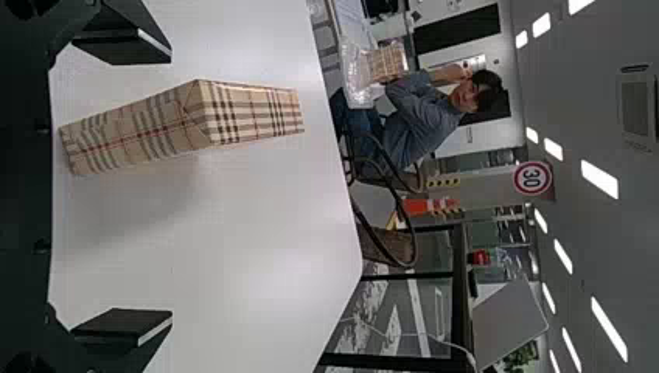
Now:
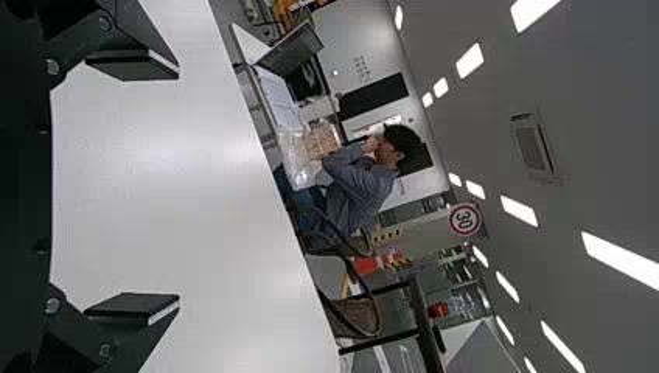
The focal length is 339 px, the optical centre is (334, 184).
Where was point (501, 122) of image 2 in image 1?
[607, 73]
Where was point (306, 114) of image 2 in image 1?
[377, 32]
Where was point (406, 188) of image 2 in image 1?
[474, 137]
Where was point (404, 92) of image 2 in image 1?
[496, 28]
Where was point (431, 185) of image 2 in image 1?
[503, 137]
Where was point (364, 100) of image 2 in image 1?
[447, 33]
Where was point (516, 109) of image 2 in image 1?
[632, 59]
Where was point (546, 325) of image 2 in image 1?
[596, 302]
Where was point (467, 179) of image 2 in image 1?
[546, 137]
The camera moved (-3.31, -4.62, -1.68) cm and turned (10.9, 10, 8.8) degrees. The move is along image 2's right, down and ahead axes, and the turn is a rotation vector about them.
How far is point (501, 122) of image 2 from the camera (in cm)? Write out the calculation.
Match in image 1: (607, 73)
Lens distortion: small
Corrected for the turn = (607, 73) rotated by (-10.9, -10, -8.8) degrees = (499, 119)
Parallax in y = 119 − 122 = -3 px, too small to triangulate
Depth by eye ≈ 467.6 cm
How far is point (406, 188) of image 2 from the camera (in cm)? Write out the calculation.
Match in image 1: (474, 137)
Lens distortion: small
Corrected for the turn = (474, 137) rotated by (-10.9, -10, -8.8) degrees = (404, 187)
Parallax in x = 404 − 406 = -2 px, too small to triangulate
Depth by eye ≈ 983.4 cm
